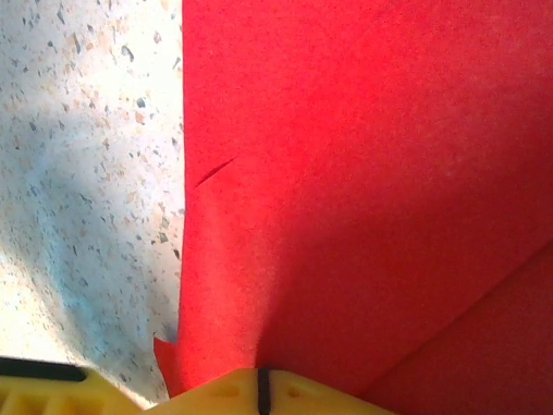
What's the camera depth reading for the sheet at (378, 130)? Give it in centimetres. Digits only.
5.9
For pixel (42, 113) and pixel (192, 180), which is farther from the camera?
pixel (42, 113)
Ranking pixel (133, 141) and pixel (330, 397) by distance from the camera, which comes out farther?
pixel (133, 141)
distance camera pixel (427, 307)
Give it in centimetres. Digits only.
6.1
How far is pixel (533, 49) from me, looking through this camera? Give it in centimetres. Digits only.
4.6
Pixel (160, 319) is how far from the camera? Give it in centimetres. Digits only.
11.6
